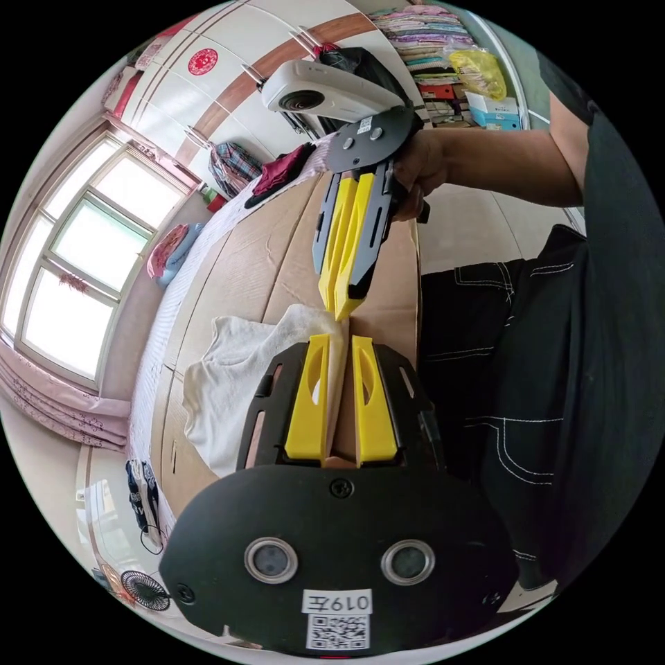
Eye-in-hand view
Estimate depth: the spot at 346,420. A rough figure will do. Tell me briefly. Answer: Close to 9 inches.
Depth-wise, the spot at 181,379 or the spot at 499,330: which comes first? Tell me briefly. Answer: The spot at 499,330 is in front.
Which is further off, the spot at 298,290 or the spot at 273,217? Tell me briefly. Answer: Farther: the spot at 273,217
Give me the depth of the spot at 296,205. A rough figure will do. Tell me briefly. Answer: Its depth is about 20 inches.
